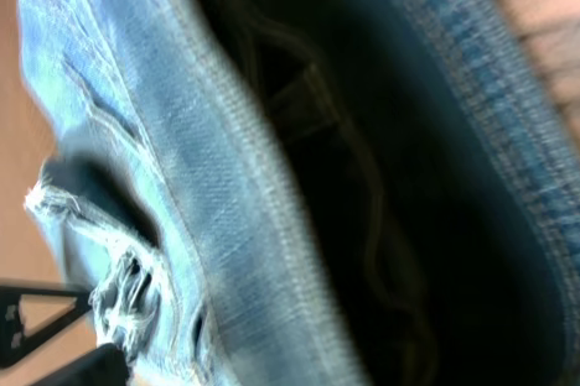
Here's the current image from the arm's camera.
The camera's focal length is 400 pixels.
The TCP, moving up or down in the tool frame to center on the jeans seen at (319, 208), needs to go 33 millimetres up.
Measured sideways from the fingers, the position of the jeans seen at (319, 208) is 5 millimetres to the right.
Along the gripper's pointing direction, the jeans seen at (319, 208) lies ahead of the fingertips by 17 millimetres.
